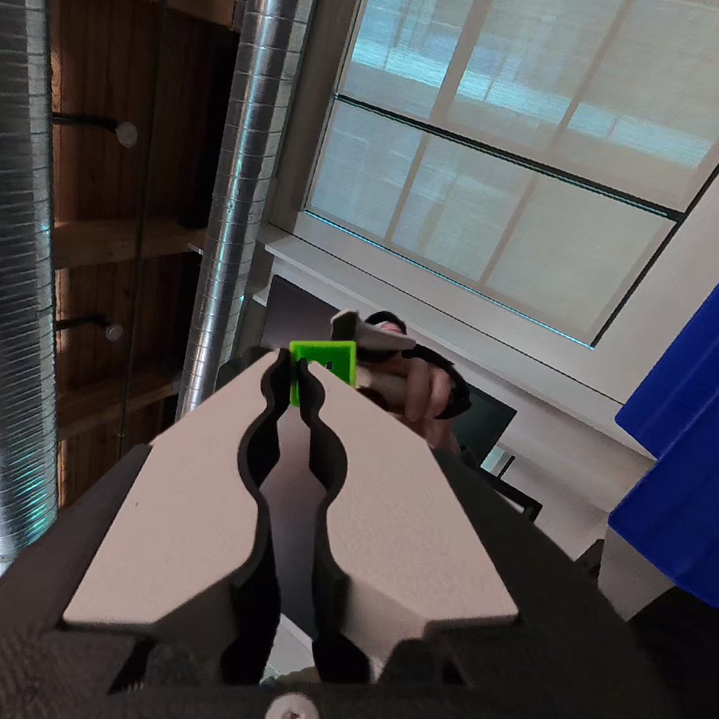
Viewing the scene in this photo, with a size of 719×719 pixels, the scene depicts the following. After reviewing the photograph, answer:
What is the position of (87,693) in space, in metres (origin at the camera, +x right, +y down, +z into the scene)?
(-0.032, 0.040, 0.049)

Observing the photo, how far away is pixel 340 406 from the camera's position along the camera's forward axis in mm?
107

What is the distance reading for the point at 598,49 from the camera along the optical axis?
251.1 centimetres

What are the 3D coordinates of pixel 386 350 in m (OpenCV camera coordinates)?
(0.015, -0.002, 0.357)

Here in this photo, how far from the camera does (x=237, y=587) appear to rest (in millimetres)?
65

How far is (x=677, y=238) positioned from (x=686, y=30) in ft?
2.81

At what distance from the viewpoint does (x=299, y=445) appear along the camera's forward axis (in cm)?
191.7

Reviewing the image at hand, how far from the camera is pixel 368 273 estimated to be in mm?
3230

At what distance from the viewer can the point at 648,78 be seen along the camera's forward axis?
245.2 cm

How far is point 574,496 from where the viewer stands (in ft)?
9.09

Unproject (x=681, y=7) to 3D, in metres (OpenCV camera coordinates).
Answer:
(1.321, -1.459, 2.348)

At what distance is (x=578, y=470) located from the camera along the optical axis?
2641 mm

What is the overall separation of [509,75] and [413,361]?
2.81m

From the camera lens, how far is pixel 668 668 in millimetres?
326
